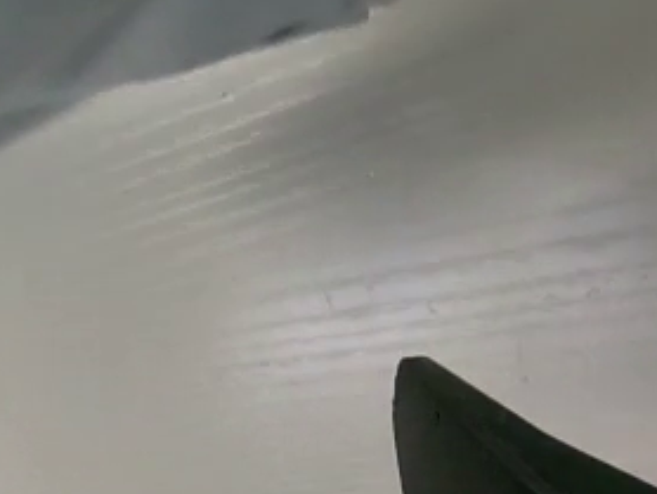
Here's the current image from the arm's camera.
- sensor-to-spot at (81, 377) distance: 24 cm
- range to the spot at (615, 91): 17 cm
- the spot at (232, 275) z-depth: 21 cm
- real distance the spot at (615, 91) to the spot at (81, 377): 15 cm
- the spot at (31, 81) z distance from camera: 20 cm
